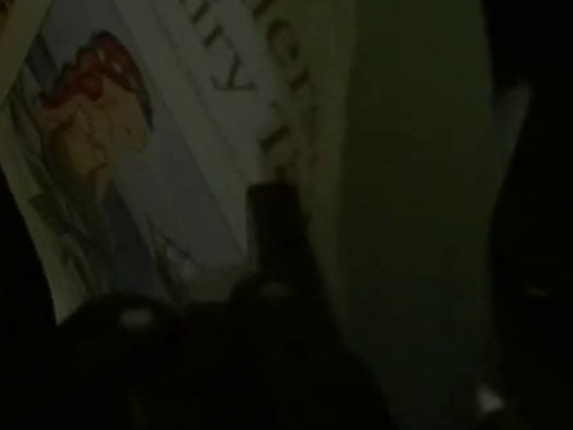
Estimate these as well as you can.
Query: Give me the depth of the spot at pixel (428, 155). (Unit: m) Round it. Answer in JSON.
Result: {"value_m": 0.12}
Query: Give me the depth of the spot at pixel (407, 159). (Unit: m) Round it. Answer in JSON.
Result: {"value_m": 0.12}
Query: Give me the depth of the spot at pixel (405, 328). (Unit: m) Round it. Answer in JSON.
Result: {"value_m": 0.13}
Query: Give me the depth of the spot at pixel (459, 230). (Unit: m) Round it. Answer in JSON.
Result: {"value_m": 0.13}
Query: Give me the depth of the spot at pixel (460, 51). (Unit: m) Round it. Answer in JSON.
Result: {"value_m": 0.12}
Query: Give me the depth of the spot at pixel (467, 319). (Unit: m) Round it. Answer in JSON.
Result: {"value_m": 0.13}
